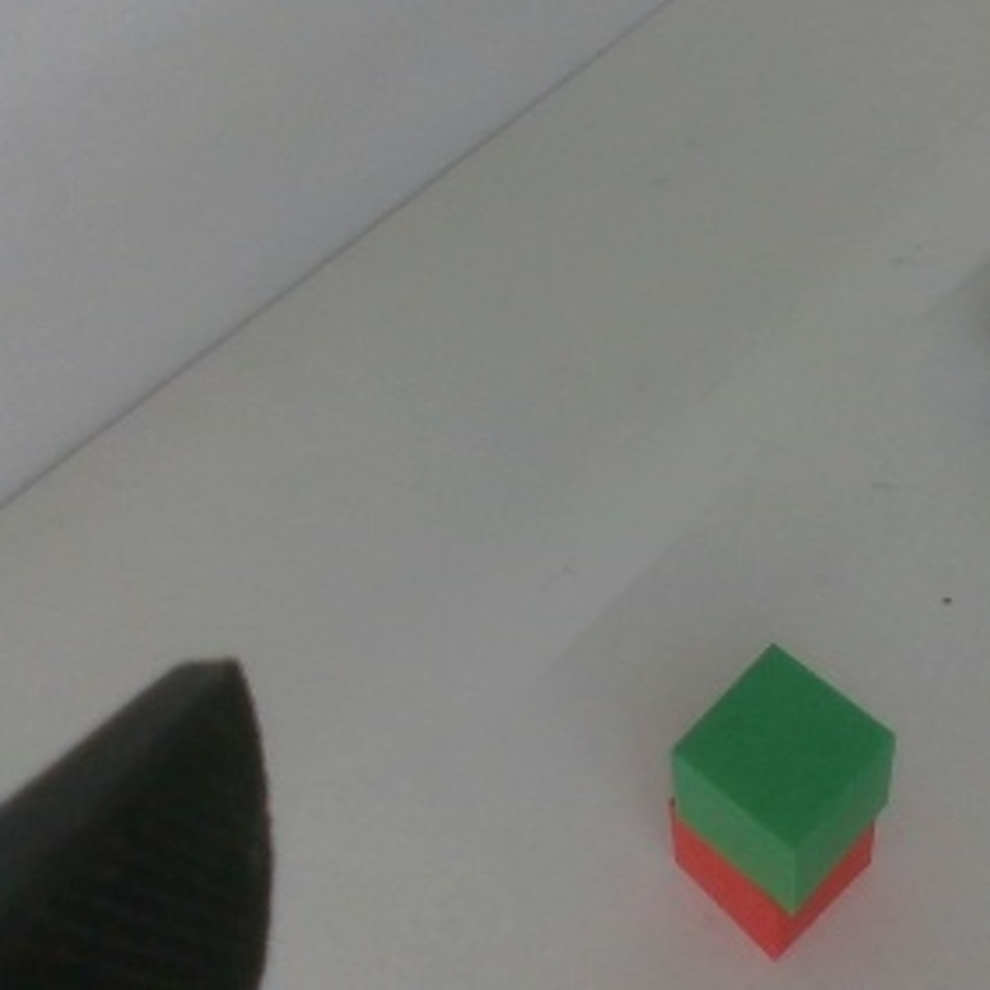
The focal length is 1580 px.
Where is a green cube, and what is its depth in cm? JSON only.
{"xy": [785, 750], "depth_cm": 48.5}
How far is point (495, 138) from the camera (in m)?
0.837
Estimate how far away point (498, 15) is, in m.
0.775
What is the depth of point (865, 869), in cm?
57.1
